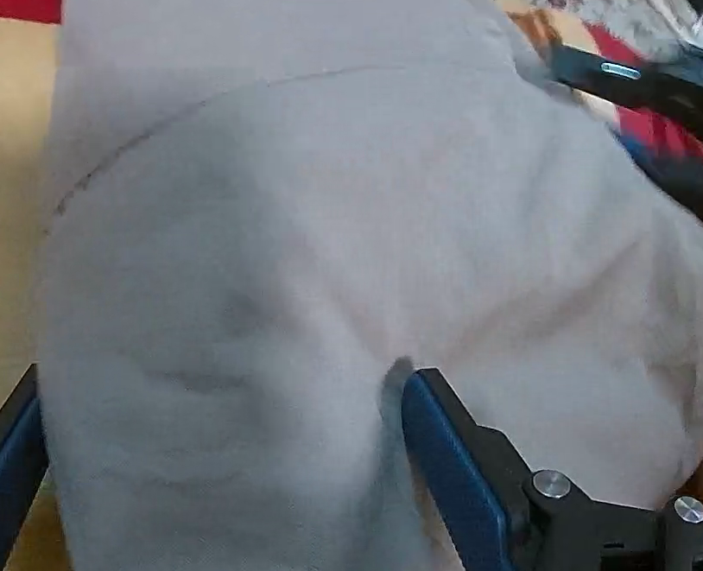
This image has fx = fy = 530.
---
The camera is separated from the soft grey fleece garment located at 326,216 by 10.6 cm.
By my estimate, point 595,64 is 21.7 cm from the camera.
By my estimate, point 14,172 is 14.0 cm from the camera.
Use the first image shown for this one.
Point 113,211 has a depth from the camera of 10.2 cm.
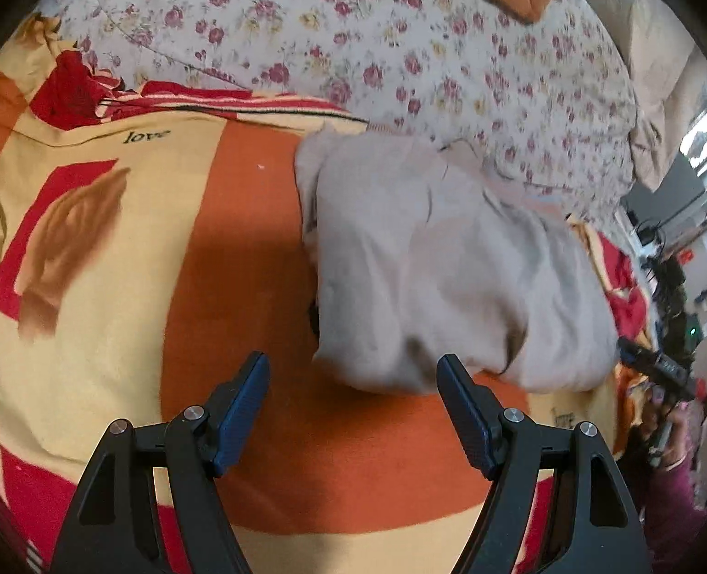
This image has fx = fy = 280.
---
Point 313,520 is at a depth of 10.0 cm.
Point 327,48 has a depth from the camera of 24.1 cm.
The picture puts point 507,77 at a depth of 31.3 cm.
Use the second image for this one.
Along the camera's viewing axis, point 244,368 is 9.7 cm out.
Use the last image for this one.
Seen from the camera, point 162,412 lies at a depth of 9.5 cm.
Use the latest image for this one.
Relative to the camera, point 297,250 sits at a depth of 17.6 cm.
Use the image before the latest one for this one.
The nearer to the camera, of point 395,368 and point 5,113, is point 395,368.
